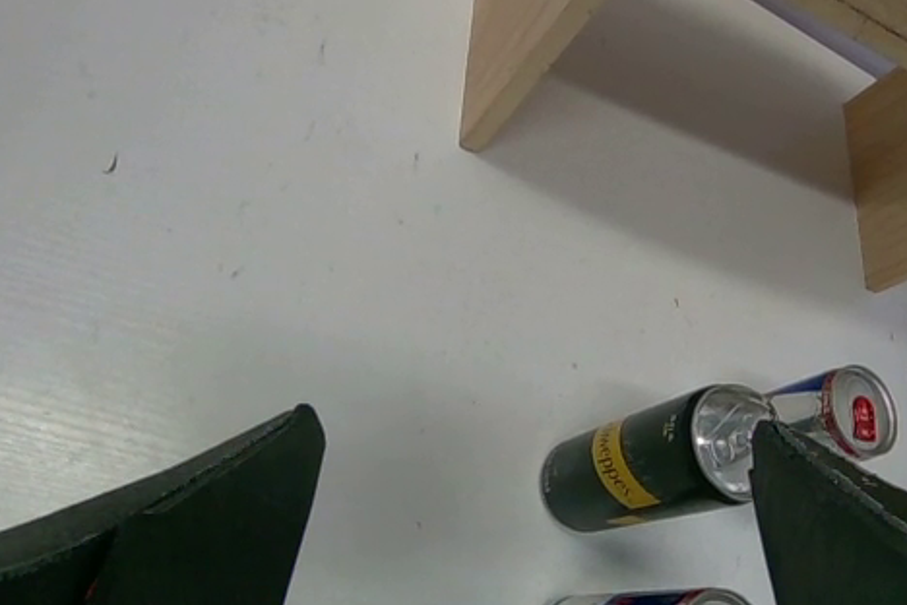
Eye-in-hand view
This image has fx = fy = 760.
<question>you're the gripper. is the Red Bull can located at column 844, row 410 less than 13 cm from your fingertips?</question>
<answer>No</answer>
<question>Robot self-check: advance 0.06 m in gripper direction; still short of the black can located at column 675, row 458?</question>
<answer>Yes</answer>
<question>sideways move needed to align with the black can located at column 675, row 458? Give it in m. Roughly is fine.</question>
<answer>Right 0.05 m</answer>
